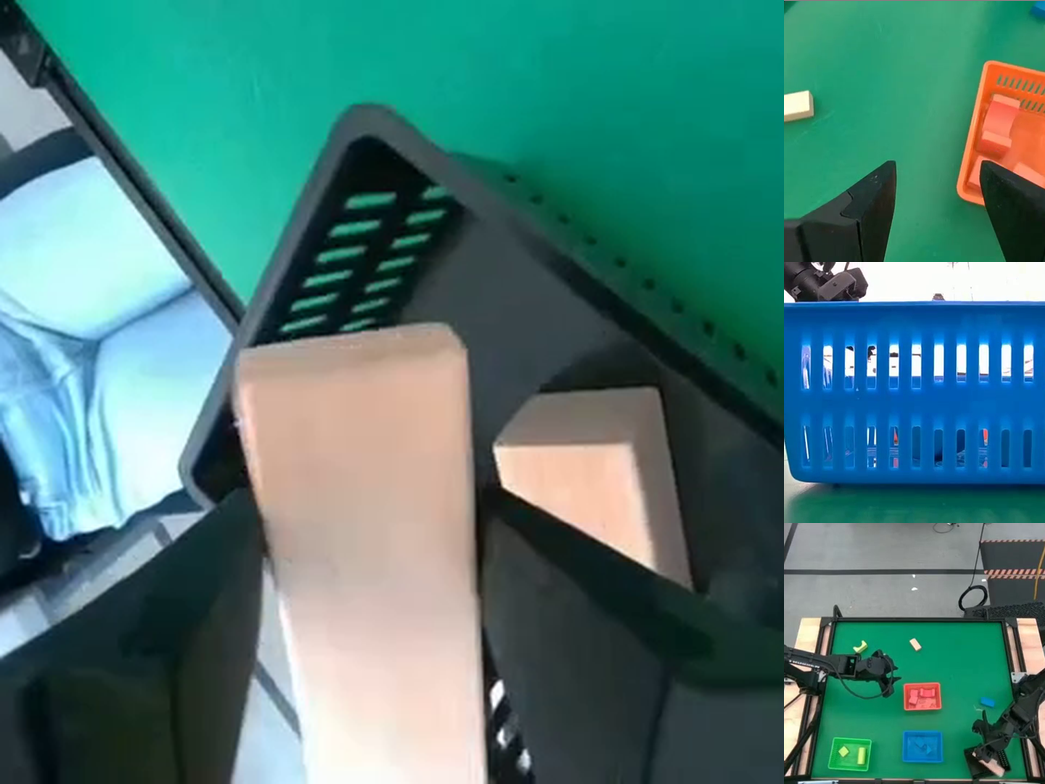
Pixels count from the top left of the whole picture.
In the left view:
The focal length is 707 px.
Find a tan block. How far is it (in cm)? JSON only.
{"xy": [363, 513], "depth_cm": 9.4}
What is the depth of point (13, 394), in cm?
65.6
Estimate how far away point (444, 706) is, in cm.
10.3
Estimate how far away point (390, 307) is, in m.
0.194
